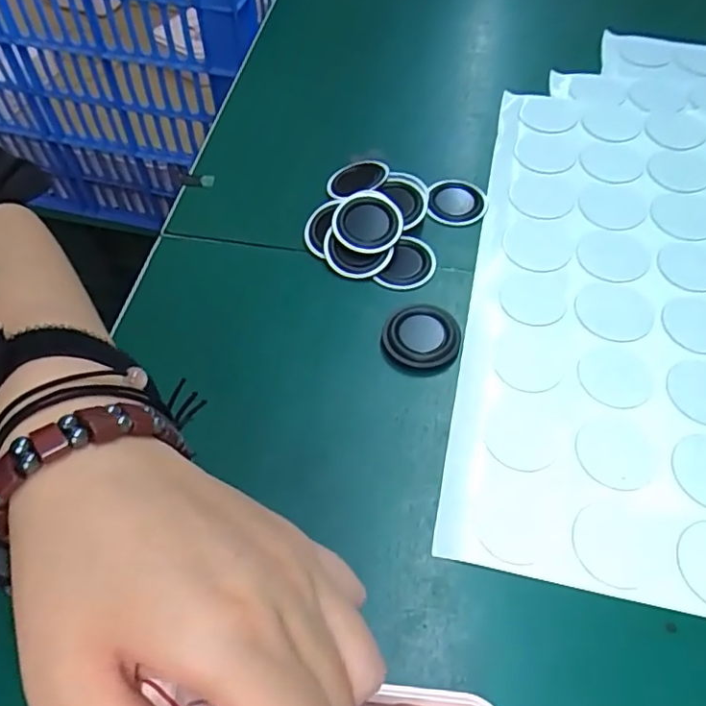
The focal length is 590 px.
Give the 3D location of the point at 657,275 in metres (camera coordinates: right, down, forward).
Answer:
(0.165, -0.042, 0.320)

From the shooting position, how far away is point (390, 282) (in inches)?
12.86

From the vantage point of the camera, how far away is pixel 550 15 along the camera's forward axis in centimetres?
44.4

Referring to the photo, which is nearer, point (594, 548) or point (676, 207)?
point (594, 548)

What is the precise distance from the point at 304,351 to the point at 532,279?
0.130 m

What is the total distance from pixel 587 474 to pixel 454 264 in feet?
0.433

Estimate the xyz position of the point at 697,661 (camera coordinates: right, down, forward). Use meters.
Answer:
(0.128, 0.115, 0.221)

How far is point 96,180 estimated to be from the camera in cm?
76.6

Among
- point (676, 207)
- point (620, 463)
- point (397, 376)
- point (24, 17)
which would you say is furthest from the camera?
point (24, 17)

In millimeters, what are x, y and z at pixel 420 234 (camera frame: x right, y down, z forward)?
(39, -68, 341)

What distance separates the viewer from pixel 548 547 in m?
0.244

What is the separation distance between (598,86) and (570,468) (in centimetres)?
28.2

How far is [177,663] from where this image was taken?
5.36 inches

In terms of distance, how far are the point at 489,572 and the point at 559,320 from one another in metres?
0.134

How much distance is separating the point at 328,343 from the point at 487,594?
0.144m

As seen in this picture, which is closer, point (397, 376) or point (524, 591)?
point (524, 591)

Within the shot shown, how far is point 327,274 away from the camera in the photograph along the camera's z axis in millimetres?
332

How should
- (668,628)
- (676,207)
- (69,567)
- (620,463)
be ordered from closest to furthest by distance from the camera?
(69,567) → (668,628) → (620,463) → (676,207)

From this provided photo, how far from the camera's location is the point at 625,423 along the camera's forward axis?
0.892 ft

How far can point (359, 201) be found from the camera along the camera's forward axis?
13.27 inches

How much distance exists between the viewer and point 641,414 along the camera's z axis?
0.274 m

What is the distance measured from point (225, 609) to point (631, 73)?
0.447 m

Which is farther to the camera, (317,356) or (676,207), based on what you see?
(676,207)
